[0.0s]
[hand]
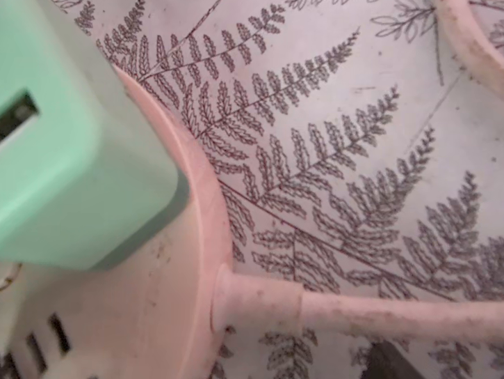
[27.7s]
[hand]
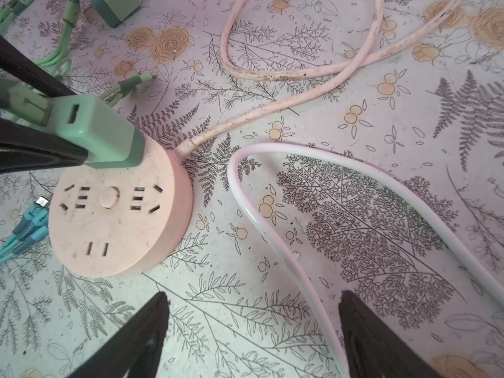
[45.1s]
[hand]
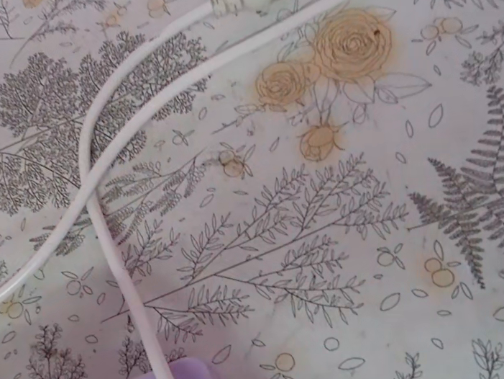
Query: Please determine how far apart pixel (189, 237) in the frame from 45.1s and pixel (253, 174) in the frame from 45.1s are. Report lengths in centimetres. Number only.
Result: 4.7
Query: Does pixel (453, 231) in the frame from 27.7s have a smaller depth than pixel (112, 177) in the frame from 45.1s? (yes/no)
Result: yes
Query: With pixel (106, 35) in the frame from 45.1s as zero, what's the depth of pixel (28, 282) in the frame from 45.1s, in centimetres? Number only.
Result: -5.8
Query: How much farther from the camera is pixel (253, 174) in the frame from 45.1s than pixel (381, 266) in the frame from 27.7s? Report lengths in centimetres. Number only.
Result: 12.8
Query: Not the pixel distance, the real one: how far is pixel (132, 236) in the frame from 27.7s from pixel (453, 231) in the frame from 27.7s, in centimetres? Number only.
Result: 20.9
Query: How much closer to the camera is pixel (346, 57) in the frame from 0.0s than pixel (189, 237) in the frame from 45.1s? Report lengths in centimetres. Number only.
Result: 12.7
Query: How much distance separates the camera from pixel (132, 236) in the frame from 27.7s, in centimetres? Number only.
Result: 14.4
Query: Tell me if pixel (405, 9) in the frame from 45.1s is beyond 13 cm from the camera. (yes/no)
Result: yes
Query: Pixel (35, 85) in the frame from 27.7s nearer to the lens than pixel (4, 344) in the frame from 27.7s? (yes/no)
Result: yes
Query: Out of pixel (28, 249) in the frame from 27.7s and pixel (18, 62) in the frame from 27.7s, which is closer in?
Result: pixel (18, 62) in the frame from 27.7s
